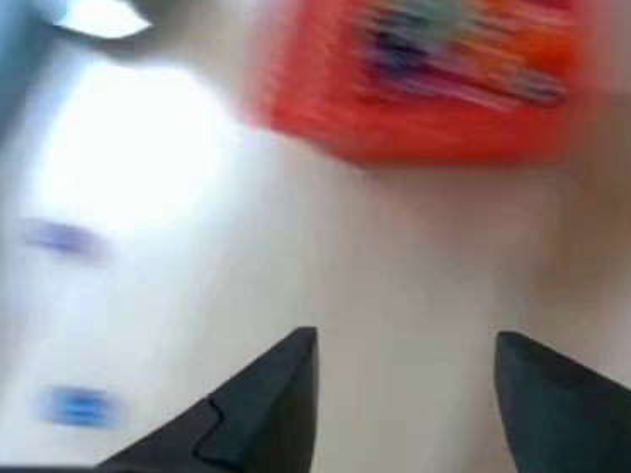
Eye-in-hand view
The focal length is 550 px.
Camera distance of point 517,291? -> 194 mm
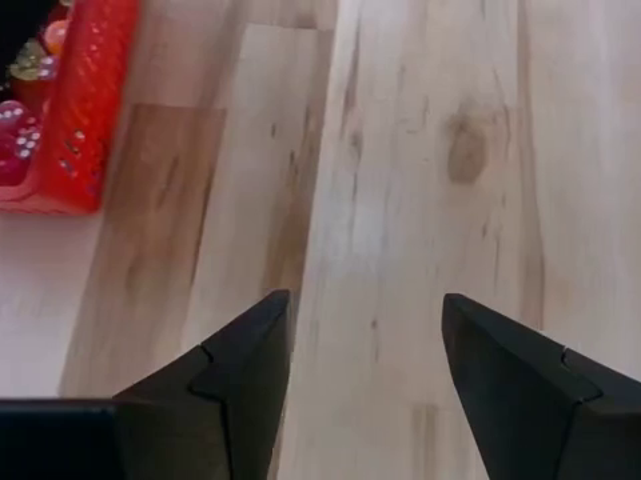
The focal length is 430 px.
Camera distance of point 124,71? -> 205 mm
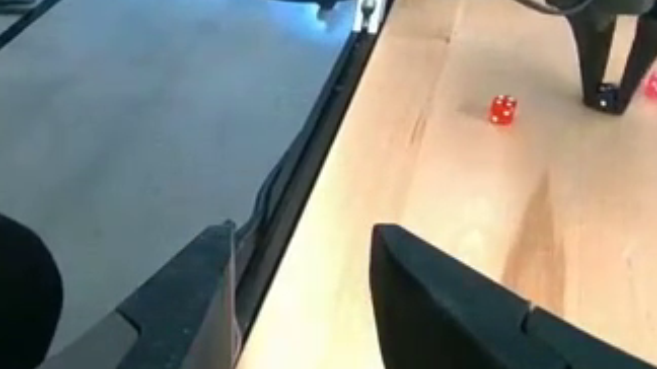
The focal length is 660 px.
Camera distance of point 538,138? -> 411 mm
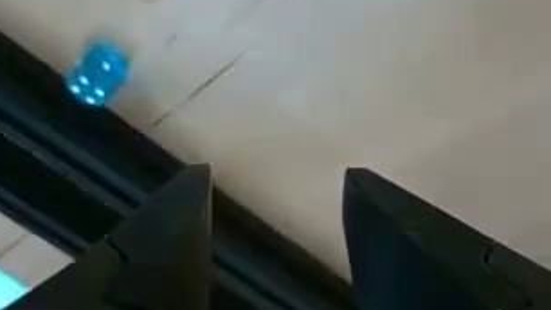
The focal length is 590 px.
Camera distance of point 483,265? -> 72 mm
